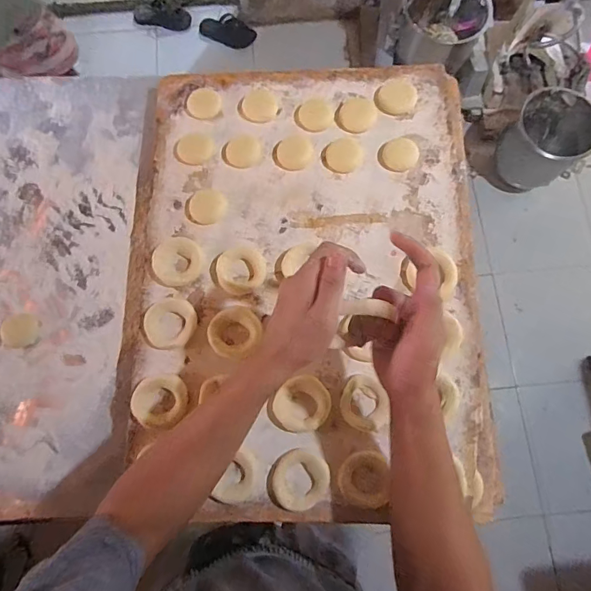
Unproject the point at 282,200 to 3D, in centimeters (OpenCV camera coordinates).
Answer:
(-1.8, -12.9, 57.8)

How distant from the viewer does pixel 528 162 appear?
5.026 feet

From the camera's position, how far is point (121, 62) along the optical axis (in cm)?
171.3

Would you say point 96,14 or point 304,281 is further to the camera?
point 96,14

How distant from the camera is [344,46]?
71.34 inches

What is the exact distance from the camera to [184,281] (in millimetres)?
549

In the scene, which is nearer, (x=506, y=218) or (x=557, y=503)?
(x=557, y=503)

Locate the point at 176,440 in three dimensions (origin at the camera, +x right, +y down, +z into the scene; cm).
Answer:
(-11.6, 14.1, 41.1)

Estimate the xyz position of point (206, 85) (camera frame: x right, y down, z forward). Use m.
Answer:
(-0.130, -0.309, 0.624)

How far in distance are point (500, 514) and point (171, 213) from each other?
1.536m

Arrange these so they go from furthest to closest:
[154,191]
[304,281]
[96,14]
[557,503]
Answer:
[96,14]
[557,503]
[154,191]
[304,281]

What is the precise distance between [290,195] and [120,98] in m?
0.322

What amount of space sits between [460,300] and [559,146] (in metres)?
1.314

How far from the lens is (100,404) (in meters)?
0.554

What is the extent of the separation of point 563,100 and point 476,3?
0.431 meters

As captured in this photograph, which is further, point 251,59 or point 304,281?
point 251,59

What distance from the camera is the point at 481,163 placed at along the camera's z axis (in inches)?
63.69

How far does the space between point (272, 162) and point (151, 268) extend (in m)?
0.219

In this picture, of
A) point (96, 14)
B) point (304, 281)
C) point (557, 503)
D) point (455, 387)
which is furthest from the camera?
point (96, 14)

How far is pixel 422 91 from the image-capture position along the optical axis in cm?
60.9

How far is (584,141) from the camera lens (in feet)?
4.657

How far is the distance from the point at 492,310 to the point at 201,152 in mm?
1309

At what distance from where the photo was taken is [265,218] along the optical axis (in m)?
0.574
